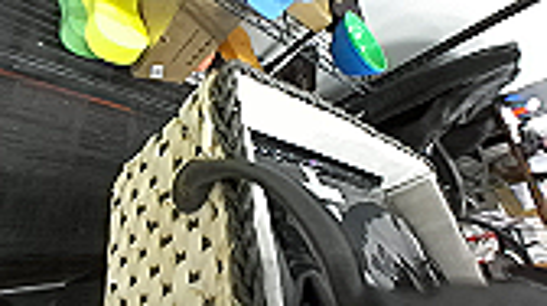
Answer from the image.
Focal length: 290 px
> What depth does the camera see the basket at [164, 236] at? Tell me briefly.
The z-distance from the camera to the basket at [164, 236] is 167 mm.
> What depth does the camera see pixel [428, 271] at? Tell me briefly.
The z-distance from the camera to pixel [428, 271] is 358 mm.
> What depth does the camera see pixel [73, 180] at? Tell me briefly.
The z-distance from the camera to pixel [73, 180] is 776 mm.
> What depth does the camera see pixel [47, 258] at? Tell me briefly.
The z-distance from the camera to pixel [47, 258] is 688 mm.
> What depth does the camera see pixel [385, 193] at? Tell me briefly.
The z-distance from the camera to pixel [385, 193] is 405 mm.
